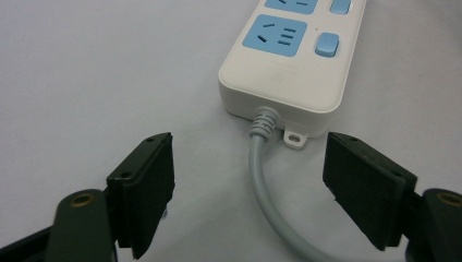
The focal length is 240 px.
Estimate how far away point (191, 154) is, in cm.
14.7
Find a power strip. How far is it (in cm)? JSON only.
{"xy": [294, 60], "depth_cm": 14.0}
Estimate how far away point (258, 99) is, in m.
0.132
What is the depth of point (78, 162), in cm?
15.0
